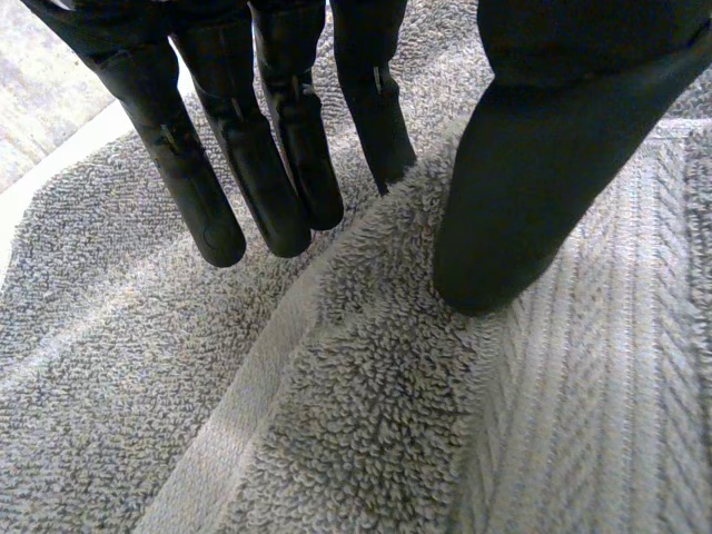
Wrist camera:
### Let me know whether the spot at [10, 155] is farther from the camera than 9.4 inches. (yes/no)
Yes.

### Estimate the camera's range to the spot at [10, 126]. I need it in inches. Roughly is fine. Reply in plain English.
It's 19 inches away.

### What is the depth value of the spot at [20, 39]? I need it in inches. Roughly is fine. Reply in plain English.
I'd say 19 inches.

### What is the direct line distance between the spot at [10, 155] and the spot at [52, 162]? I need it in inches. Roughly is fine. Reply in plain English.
Approximately 2 inches.

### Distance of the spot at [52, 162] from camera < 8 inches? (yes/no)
No.

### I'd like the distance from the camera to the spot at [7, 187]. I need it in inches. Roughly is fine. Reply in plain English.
The spot at [7, 187] sits about 19 inches away.

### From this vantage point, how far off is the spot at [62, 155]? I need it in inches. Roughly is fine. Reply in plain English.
Roughly 19 inches from the viewpoint.

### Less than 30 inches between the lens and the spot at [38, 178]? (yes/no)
Yes.

